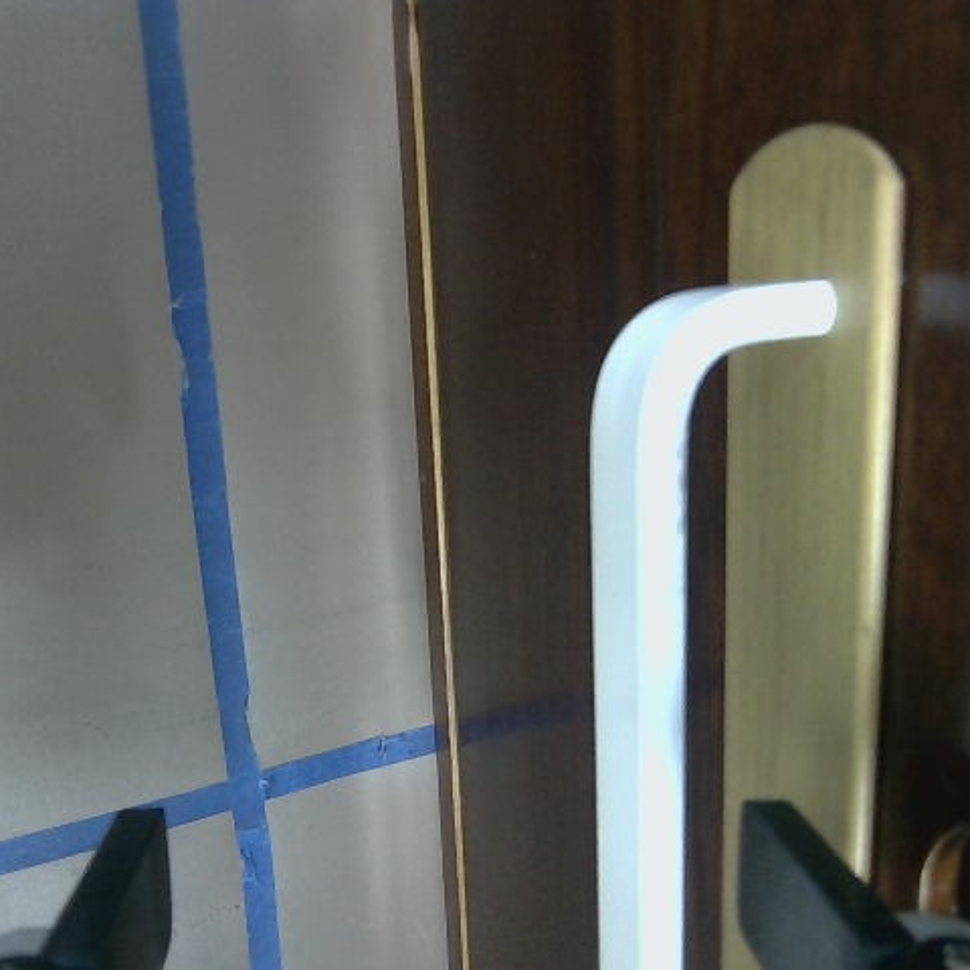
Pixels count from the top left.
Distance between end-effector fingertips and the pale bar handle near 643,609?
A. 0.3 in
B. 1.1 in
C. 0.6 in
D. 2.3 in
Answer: D.
